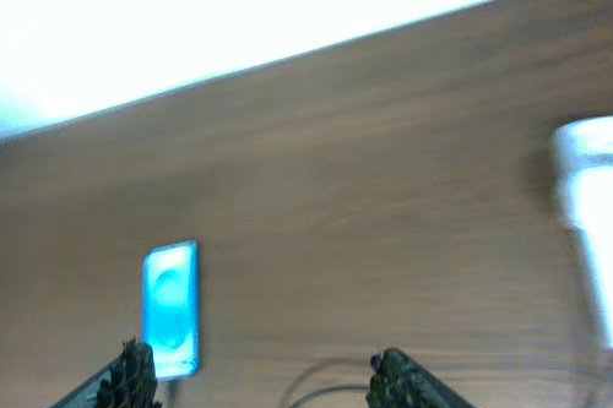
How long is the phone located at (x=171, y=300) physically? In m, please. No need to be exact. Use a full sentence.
The longest side of the phone located at (x=171, y=300) is approximately 0.16 metres.
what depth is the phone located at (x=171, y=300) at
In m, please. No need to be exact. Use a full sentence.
Seen from the camera, the phone located at (x=171, y=300) lies at a depth of 0.50 metres.
